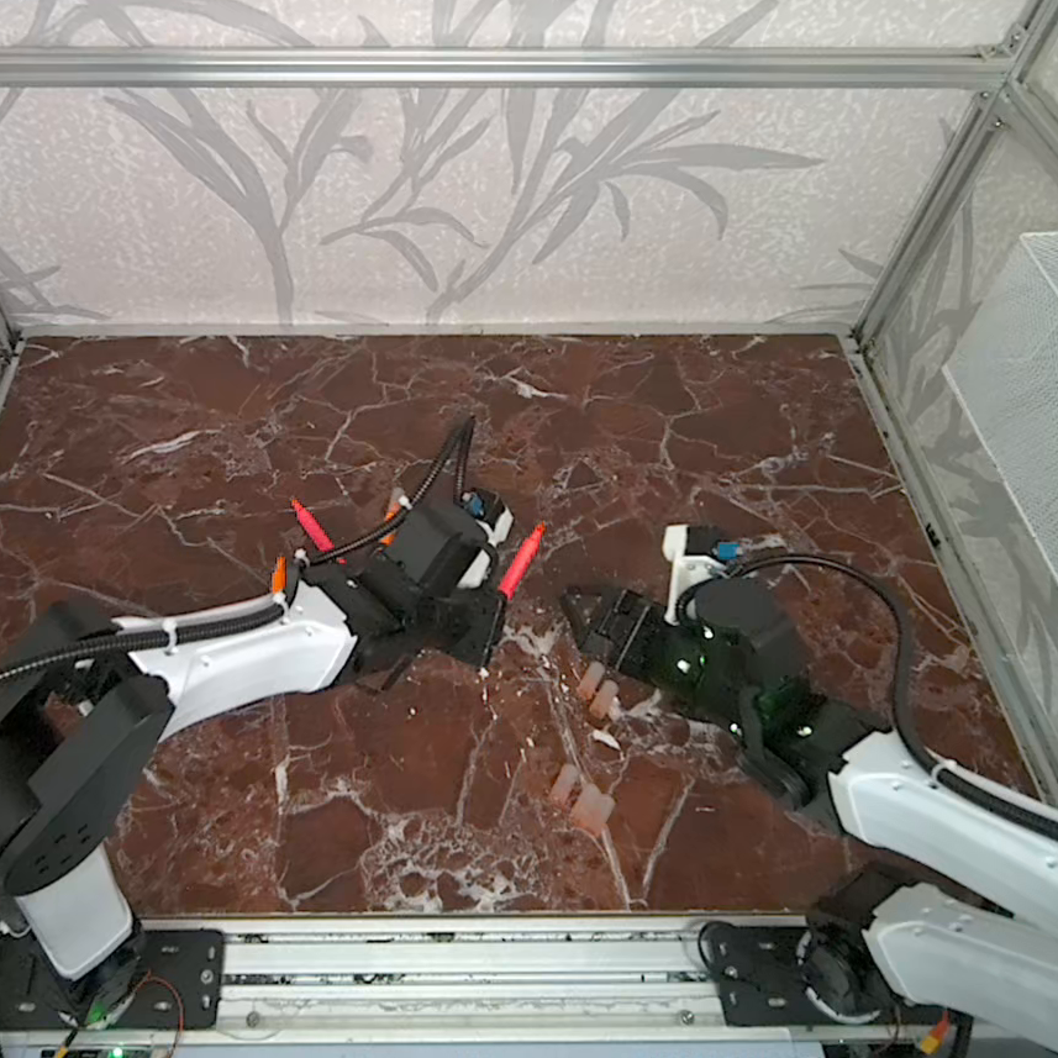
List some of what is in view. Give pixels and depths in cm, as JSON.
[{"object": "aluminium base rail", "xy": [193, 1014], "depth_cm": 73.2}]
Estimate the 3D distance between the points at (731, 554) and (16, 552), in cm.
75.4
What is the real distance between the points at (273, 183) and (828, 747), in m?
0.832
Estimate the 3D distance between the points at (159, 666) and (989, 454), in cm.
78.7
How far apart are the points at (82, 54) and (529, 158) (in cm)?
51.3
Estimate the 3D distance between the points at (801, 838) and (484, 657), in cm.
35.2
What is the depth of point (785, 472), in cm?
109.7
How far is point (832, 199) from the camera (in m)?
1.131
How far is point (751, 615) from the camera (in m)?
0.655
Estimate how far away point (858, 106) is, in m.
1.034
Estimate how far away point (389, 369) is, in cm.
120.0
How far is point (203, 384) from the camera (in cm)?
118.9
